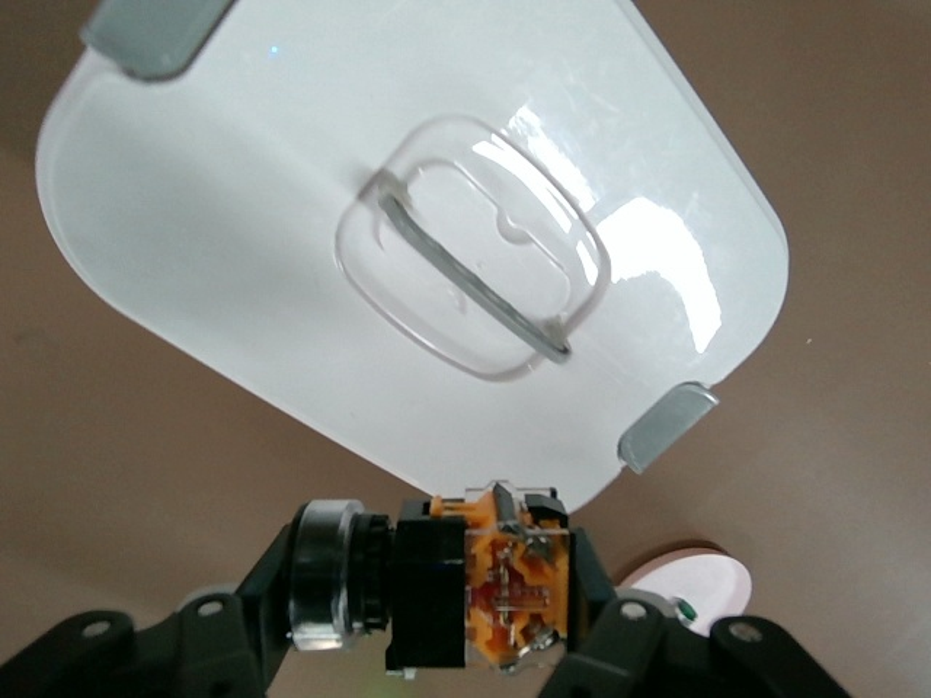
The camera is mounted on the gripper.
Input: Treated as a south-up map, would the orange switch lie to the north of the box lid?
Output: yes
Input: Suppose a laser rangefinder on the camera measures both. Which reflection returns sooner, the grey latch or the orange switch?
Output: the orange switch
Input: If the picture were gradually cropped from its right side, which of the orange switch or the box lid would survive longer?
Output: the box lid
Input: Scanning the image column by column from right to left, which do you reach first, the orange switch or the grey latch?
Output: the grey latch
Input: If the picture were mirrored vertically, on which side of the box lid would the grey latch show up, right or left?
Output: right
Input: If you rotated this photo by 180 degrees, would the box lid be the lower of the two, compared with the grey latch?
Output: yes
